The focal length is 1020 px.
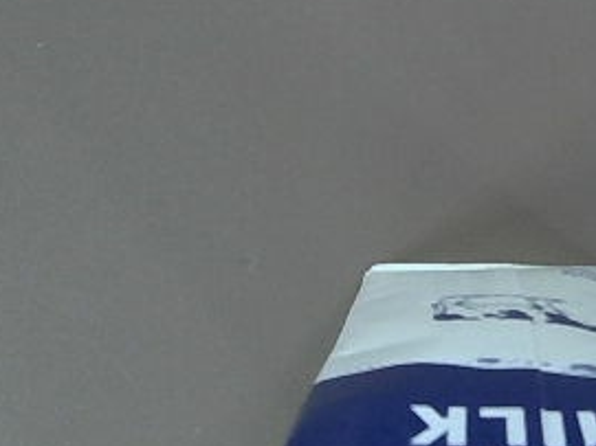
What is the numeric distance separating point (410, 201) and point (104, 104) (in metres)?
0.090

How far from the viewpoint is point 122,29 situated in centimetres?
29.3

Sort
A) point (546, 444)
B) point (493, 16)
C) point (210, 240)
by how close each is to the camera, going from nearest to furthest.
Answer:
point (546, 444), point (493, 16), point (210, 240)

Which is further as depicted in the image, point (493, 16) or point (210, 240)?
point (210, 240)

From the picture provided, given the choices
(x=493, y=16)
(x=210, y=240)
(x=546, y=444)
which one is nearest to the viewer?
(x=546, y=444)

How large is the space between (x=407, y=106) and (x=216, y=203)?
61 millimetres

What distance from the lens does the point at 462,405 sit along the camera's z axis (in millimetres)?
165

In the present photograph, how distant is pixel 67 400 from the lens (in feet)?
1.017

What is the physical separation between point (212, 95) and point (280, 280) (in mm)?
56

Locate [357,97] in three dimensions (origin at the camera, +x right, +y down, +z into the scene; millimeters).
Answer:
(16, -35, 286)

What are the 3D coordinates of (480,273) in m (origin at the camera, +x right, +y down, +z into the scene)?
(0.048, 0.014, 0.270)

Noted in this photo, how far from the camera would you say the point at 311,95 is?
28.8cm

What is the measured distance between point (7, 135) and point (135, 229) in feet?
0.146

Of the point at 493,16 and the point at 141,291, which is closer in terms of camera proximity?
the point at 493,16

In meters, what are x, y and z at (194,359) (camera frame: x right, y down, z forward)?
(-0.029, 0.039, 0.303)

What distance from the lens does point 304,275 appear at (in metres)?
0.295

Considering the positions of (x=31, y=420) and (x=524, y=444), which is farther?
(x=31, y=420)

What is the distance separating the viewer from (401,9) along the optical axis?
0.281 m

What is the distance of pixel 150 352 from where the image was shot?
30.4 centimetres

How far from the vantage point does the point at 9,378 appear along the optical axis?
0.312 m

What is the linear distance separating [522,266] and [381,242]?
0.132 feet

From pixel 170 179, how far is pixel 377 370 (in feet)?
0.428

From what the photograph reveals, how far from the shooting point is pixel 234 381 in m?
0.302
